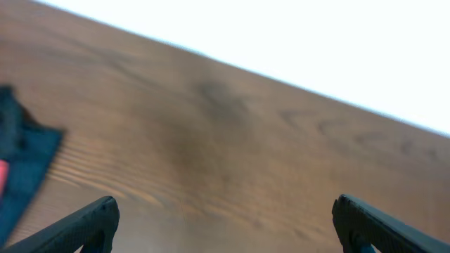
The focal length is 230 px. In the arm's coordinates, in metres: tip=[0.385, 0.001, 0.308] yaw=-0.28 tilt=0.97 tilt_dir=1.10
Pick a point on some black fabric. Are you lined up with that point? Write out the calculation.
Black fabric: at (30, 140)
Going straight down, the gripper lands at: (171, 237)
Error right in the image: about -0.231 m
Error up in the image: about 0.127 m
Image right, in the arm's axes = (cos(yaw), sin(yaw)) = (cos(-0.28), sin(-0.28)) = (0.961, -0.276)
Image up, in the arm's axes = (-sin(yaw), cos(yaw)) = (0.276, 0.961)
Move = error right * image right + error up * image up = -0.231 * (0.961, -0.276) + 0.127 * (0.276, 0.961) = (-0.187, 0.186) m
New position = tip + move = (0.385, 0.001) + (-0.187, 0.186) = (0.198, 0.187) m
Distance to move = sqrt((-0.187)^2 + 0.186^2) = 0.264 m
Lined up (within 0.02 m)? 0.264 >= 0.02, so no
